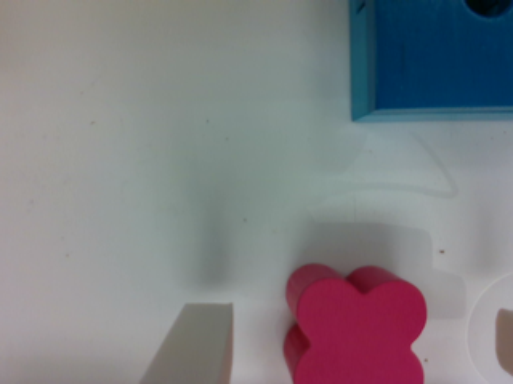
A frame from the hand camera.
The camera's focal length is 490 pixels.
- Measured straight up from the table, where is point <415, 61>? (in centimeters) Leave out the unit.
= 2.9
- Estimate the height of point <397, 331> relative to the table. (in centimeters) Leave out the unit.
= 2.4
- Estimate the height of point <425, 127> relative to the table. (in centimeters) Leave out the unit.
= 0.0
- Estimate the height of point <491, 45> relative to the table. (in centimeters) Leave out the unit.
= 2.9
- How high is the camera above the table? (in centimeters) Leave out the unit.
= 17.0
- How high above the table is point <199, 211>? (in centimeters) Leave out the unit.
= 0.0
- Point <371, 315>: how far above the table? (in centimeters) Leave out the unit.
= 2.4
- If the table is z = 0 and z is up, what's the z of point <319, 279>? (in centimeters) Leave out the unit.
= 2.2
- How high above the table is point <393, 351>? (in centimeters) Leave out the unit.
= 2.4
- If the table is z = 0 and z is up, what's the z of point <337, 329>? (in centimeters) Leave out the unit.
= 2.4
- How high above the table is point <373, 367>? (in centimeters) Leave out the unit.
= 2.4
